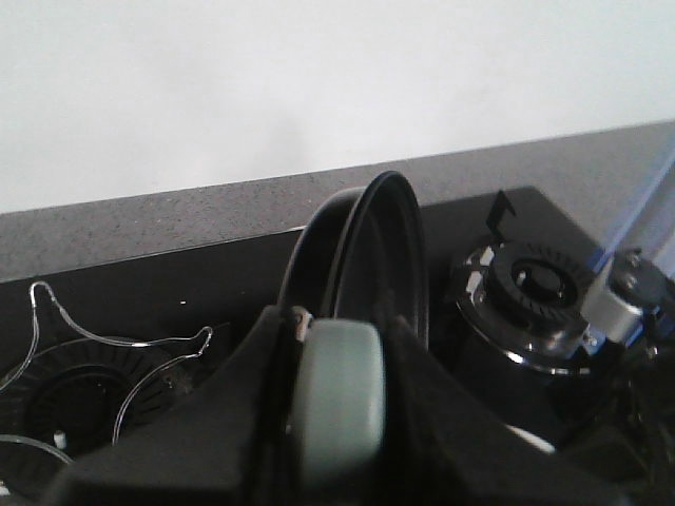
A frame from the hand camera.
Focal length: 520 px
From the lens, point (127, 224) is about 55 cm away.
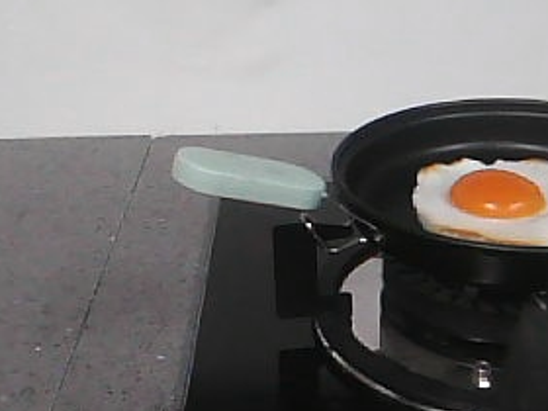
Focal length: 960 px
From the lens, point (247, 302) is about 51 cm away.
